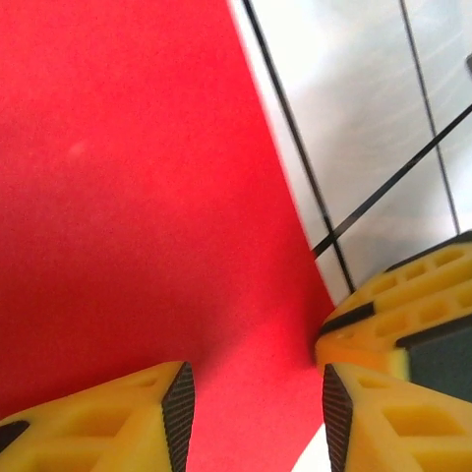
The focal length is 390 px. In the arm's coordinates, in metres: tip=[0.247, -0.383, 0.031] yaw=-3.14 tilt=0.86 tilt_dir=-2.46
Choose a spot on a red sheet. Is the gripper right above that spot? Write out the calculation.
Red sheet: at (122, 235)
Spot straight below the gripper: (207, 361)
Error right in the picture ~ -0.025 m
Error up in the picture ~ 0.035 m
Picture right, in the arm's axes = (cos(yaw), sin(yaw)) = (cos(-3.14), sin(-3.14)) = (-1.000, -0.002)
Picture up, in the arm's axes = (-sin(yaw), cos(yaw)) = (0.002, -1.000)
Move = error right * picture right + error up * picture up = -0.025 * (-1.000, -0.002) + 0.035 * (0.002, -1.000) = (0.025, -0.035) m
Goal = tip + move = (0.247, -0.383) + (0.025, -0.035) = (0.272, -0.418) m
Length of the move = sqrt(0.025**2 + (-0.035)**2) = 0.043 m
Lined up (within 0.02 m)? 0.043 >= 0.02, so no
